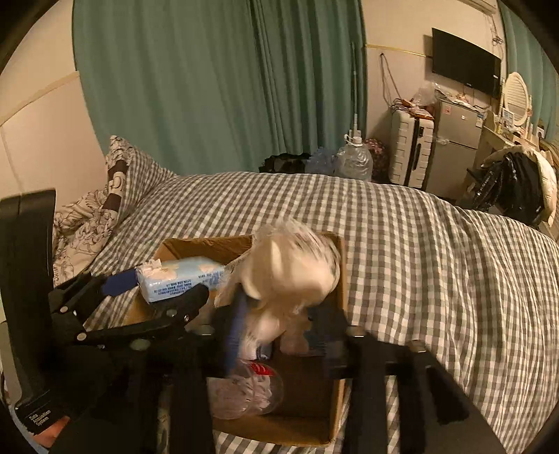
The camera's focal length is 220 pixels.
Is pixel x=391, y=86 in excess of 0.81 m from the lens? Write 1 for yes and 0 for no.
1
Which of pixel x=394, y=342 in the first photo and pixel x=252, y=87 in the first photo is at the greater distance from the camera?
pixel x=252, y=87 in the first photo
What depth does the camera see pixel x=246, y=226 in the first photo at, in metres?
0.379
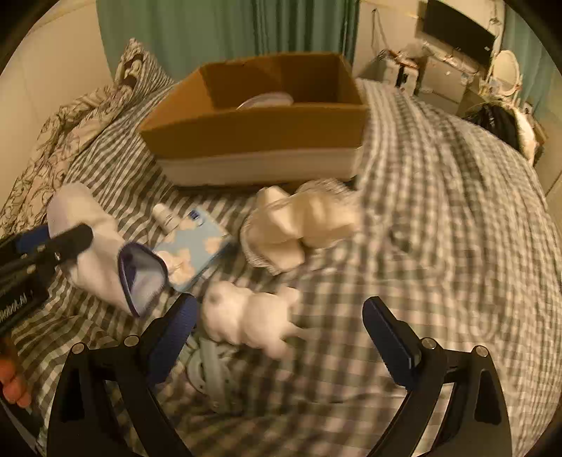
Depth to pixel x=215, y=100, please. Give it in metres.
0.302
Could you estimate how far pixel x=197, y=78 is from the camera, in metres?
0.247
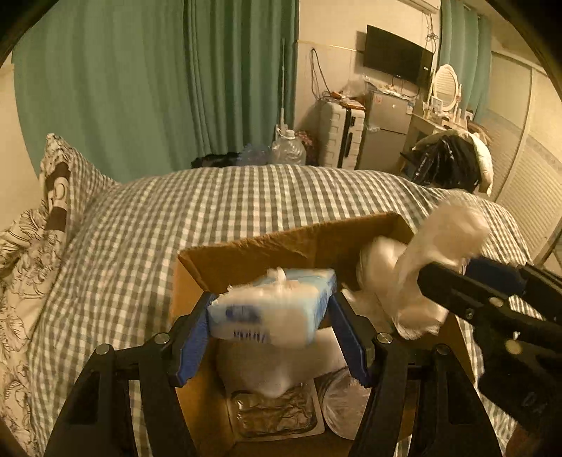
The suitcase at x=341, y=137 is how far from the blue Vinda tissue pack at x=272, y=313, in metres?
1.653
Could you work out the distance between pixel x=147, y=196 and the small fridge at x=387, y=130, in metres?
1.736
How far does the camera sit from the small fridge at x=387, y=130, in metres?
1.392
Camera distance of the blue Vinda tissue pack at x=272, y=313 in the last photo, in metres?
0.087
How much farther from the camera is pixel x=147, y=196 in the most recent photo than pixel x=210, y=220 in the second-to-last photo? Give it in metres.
0.187
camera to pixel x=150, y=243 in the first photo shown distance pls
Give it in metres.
0.388
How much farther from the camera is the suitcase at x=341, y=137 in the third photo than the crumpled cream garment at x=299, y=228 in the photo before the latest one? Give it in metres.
1.289
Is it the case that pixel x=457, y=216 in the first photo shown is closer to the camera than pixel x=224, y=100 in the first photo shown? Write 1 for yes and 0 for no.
1
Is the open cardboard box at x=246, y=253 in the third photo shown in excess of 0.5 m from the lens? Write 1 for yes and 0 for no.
0
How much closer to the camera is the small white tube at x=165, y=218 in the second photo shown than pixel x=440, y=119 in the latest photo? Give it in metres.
1.098
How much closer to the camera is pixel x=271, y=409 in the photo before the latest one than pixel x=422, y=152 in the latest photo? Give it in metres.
0.955
